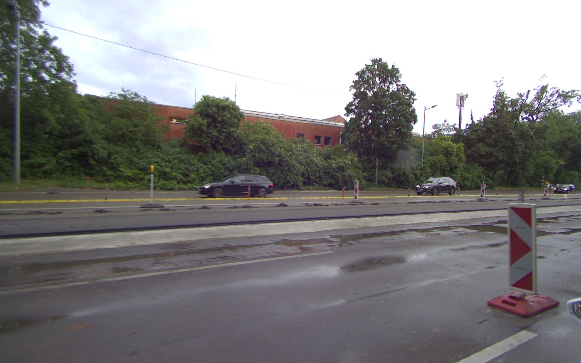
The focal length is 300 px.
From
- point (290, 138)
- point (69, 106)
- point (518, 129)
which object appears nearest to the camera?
point (69, 106)

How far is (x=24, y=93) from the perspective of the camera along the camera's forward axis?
70.5ft

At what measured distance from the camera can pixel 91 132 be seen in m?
21.1

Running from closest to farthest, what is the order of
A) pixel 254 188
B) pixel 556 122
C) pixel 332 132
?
pixel 254 188 < pixel 332 132 < pixel 556 122

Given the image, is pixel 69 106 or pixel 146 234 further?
pixel 69 106

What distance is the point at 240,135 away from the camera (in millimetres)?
28362

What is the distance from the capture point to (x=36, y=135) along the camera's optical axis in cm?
1952

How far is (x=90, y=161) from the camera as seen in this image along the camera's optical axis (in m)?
20.5

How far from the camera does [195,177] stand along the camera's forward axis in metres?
24.3

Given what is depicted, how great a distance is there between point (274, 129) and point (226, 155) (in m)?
10.5

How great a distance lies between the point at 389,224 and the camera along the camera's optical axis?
978cm

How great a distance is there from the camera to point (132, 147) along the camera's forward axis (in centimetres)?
2276

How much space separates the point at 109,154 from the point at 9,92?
6.77 m

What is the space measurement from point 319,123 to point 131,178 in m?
23.6

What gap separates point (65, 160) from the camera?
66.3 ft

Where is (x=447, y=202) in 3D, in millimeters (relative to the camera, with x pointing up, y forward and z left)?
(-1084, 17567, -9126)

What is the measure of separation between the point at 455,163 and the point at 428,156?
5.43 m

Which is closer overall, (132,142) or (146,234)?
(146,234)

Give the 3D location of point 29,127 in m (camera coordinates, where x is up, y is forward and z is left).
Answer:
(3.55, 19.61, 17.33)

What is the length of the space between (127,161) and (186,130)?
5.54 m

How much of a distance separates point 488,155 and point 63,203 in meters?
47.5

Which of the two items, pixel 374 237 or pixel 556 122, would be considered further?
pixel 556 122

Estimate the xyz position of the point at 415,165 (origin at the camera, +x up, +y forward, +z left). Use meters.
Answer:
(2.14, 35.46, -14.54)
